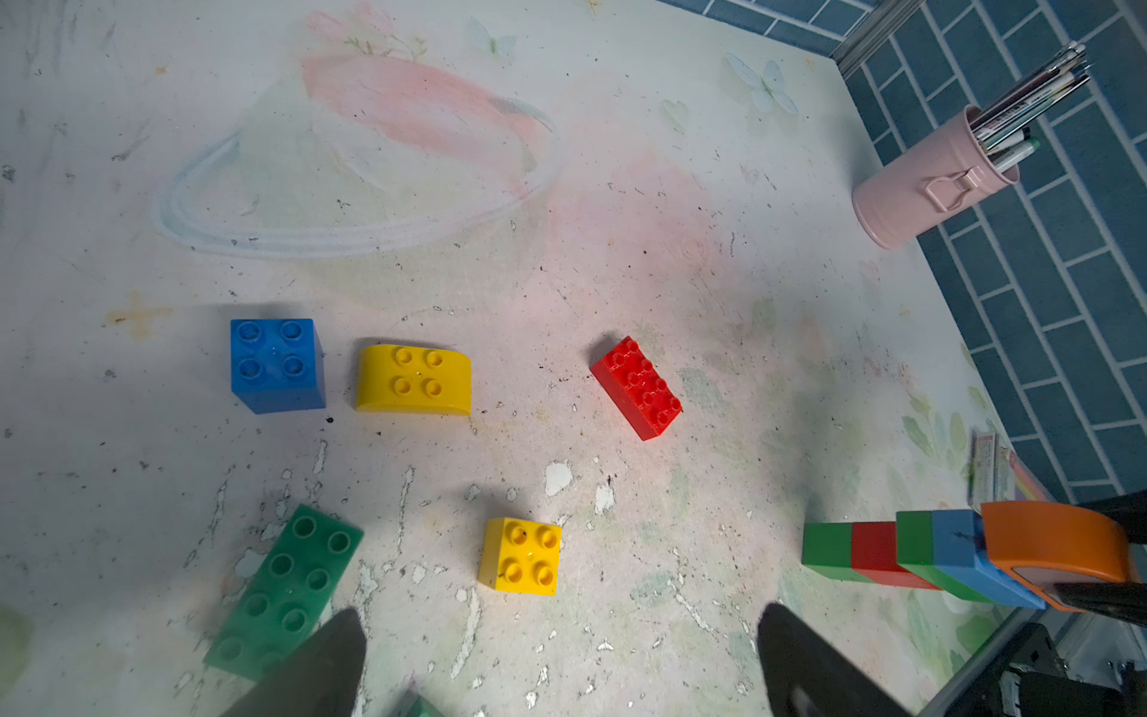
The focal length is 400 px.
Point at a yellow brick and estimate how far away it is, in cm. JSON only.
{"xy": [412, 379], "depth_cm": 22.3}
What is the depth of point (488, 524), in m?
0.227
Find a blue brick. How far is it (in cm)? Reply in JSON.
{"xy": [276, 352], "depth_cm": 18.4}
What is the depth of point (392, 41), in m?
0.309
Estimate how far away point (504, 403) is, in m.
0.259
